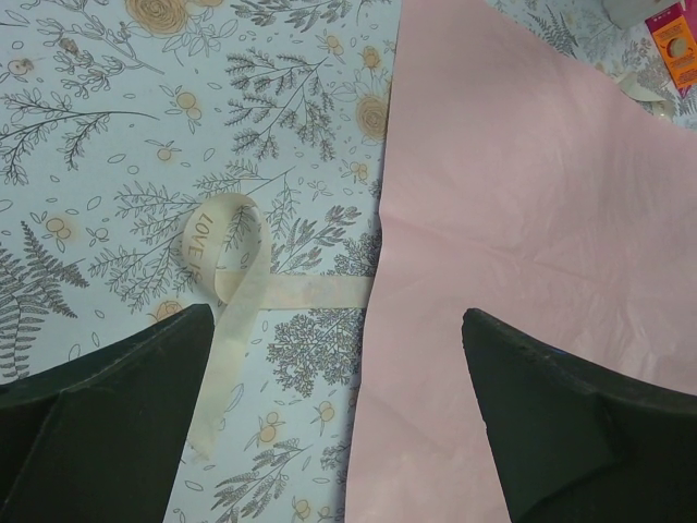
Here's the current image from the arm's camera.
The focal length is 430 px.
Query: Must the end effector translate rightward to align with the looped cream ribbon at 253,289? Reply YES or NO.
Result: NO.
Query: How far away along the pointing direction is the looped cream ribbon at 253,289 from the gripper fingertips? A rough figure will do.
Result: Around 89 mm forward.
